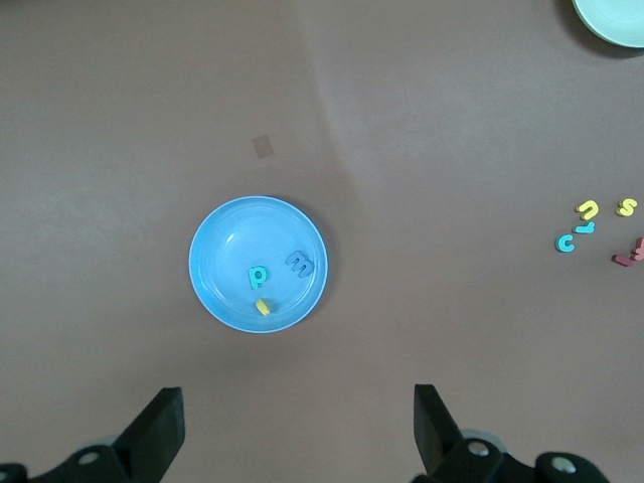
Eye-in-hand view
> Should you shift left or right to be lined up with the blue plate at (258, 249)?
left
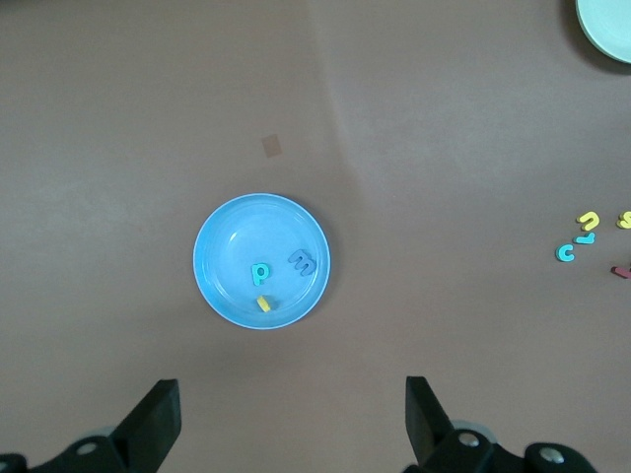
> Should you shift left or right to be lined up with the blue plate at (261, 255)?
left
